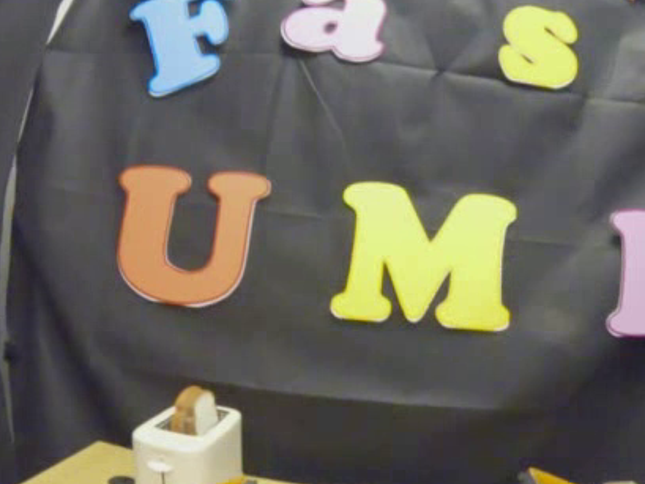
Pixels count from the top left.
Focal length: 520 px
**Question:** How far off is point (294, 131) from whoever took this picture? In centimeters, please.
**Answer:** 101.3

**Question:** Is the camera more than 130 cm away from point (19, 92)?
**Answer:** No.

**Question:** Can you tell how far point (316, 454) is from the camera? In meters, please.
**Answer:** 0.900

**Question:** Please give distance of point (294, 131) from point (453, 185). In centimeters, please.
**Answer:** 33.7

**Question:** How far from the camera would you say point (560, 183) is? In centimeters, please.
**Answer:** 95.9

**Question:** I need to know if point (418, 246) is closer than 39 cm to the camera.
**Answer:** No.

